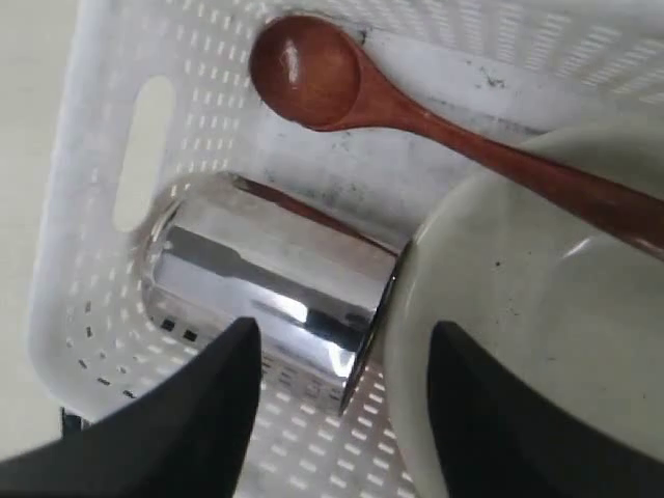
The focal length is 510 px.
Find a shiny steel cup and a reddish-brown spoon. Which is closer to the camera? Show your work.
Shiny steel cup: at (239, 249), depth: about 16.9 cm
Reddish-brown spoon: at (312, 73), depth: about 19.3 cm
Depths: 16.9 < 19.3
Closer to the camera: shiny steel cup
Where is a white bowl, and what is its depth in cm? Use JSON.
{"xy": [561, 300], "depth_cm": 18.8}
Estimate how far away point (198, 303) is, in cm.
17.2
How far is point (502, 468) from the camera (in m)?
0.073
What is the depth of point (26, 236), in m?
0.271
